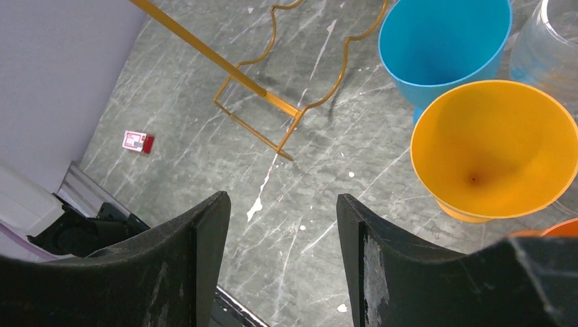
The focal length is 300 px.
After applying np.flipud to the image, which would appear lower, the yellow cup located at (494, 137) or the blue cup located at (442, 35)?
the blue cup
Mirror this picture across its horizontal midline: is the yellow cup located at (494, 137) now right or left of centre?
right
Suppose the image is cut down the middle and the two halves trade places. Would the blue cup located at (442, 35) then sit in the right-hand half?
no
